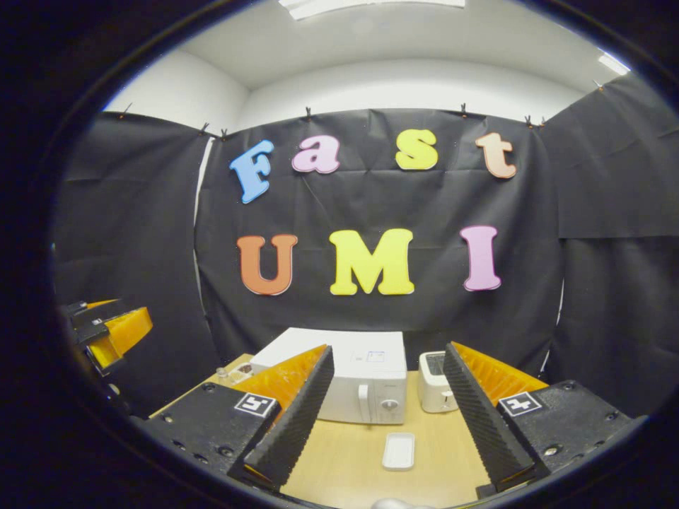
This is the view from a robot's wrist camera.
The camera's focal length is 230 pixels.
the white microwave oven at (351, 367) camera range (m): 0.501
the spot at pixel (373, 385) camera distance (m): 0.440
distance camera to the spot at pixel (237, 213) (m): 1.054
the spot at pixel (487, 235) camera distance (m): 0.809
depth reading for the spot at pixel (351, 392) (m): 0.458
